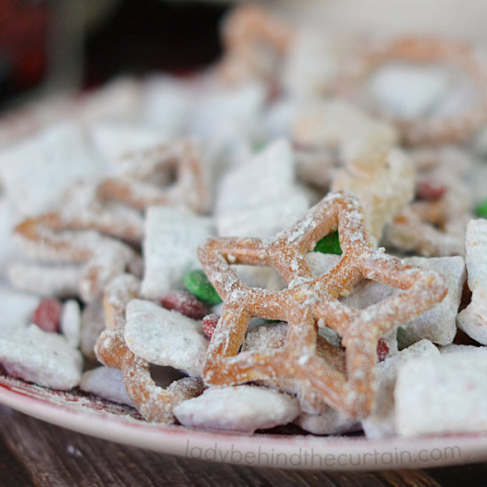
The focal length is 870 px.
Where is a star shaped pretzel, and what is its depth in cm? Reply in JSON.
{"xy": [311, 306], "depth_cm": 15.0}
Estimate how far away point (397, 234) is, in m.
0.181
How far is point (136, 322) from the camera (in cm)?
16.0
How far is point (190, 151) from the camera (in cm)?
21.2
